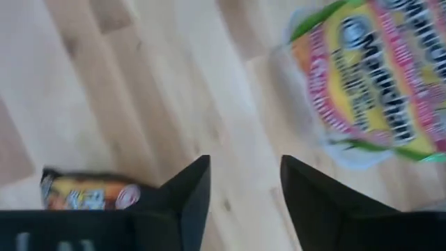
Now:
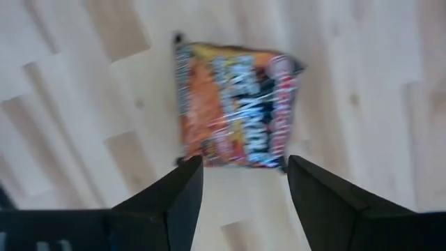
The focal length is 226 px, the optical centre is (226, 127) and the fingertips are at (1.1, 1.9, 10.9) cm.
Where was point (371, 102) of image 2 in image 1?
[244, 208]
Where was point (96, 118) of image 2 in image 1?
out of view
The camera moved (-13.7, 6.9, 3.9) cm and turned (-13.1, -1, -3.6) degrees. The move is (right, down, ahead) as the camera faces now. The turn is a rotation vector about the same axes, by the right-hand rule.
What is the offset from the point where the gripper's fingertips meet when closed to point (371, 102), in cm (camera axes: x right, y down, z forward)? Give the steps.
In image 1: (244, 208)
Lens distortion: small
With the camera's turn undone = (244, 208) rotated by (13.1, 1, 3.6) degrees = (244, 154)
Shift in x = 244 - 371 = -127 px
Pixels from centre = 244 - 226 = 18 px
Depth = (focal length · move right - pixels from centre · move ahead) / shift = (226 · (-13.7) - 18 · 3.9) / (-127) = (-3096.2 - 70.2) / (-127) = -3166.4 / (-127) = 24.9 cm
Right of the camera ≈ 16.2 cm
Down from the camera ≈ -2.8 cm
Offset = (right, down, depth) - fingertips = (16.2, -2.8, 24.9) - (1.1, 1.9, 10.9) = (15.1, -4.7, 14.0) cm
Between the fingers? no
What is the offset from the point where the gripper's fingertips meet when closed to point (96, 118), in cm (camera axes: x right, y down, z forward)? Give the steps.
In image 1: out of view, so can't triangulate
Estimated depth ≈ 24.2 cm
Right of the camera ≈ -14.1 cm
Down from the camera ≈ -0.9 cm
Offset = (right, down, depth) - fingertips = (-14.1, -0.9, 24.2) - (1.1, 1.9, 10.9) = (-15.2, -2.8, 13.3) cm
Between the fingers? no
